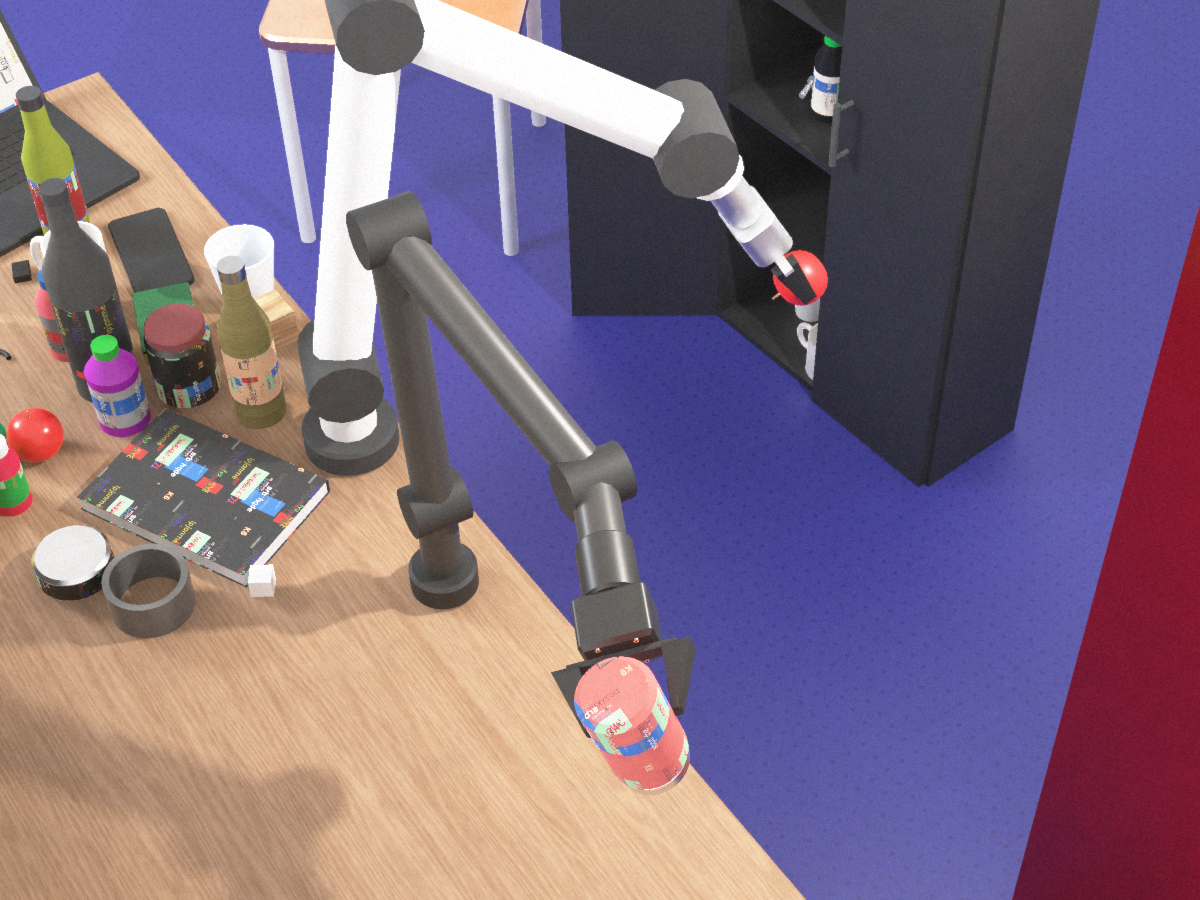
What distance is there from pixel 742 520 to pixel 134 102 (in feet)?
5.281

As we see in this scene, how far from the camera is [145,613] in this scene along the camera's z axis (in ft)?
6.735

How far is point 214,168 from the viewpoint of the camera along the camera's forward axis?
3767mm

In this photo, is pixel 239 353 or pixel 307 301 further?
pixel 307 301

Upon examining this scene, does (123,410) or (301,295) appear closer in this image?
(123,410)

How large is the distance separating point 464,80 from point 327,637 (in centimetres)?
60.8

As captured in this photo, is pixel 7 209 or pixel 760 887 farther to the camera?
pixel 7 209

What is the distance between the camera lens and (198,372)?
89.51 inches

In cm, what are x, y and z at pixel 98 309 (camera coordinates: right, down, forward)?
(-56.8, -15.9, 221.8)

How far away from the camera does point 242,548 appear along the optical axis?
213.7cm

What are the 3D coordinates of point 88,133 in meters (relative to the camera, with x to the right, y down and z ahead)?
(-0.693, -0.429, 2.650)

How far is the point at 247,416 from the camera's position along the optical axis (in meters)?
2.275

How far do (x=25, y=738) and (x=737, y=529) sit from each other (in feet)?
4.588

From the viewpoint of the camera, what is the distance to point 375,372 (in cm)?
214.4

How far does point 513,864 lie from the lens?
1891 millimetres

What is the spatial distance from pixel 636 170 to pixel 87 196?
0.994m

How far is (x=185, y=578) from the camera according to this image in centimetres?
207.7

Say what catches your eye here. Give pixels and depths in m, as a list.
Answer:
- can (72, 562): 2.111 m
- jar (633, 725): 1.558 m
